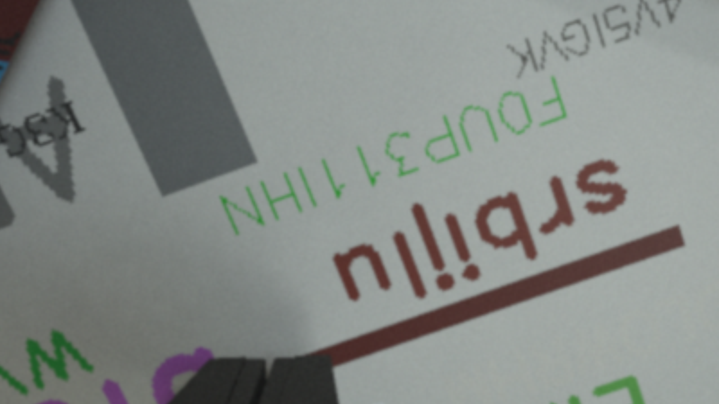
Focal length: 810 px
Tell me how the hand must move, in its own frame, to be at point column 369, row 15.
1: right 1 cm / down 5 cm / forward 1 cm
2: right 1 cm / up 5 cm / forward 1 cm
2
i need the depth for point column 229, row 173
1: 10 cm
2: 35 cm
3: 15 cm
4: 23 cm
1
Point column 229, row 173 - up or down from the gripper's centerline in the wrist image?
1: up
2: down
1
